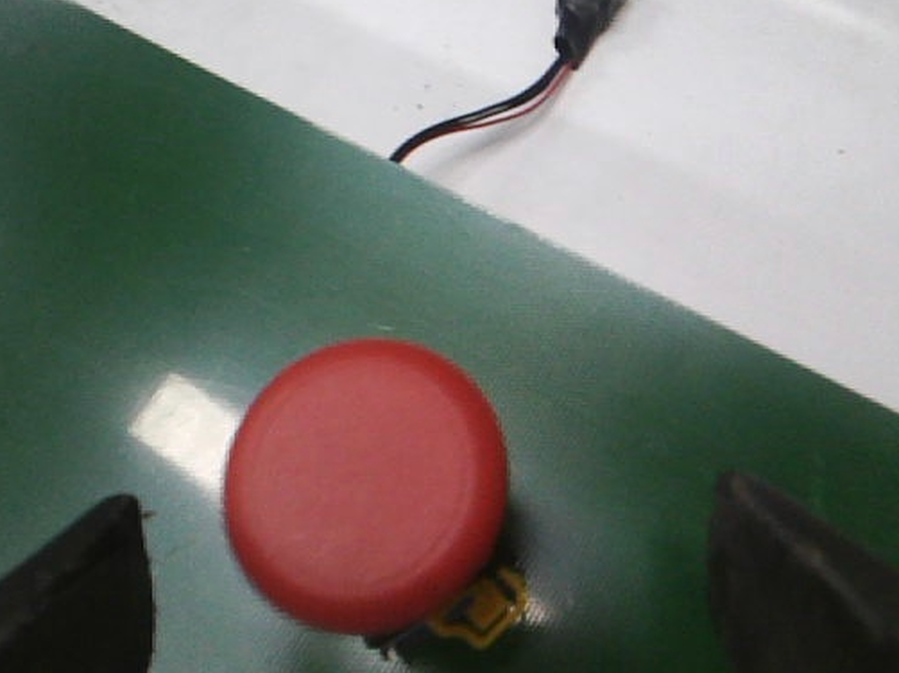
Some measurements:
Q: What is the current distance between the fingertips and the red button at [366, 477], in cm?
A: 1.7 centimeters
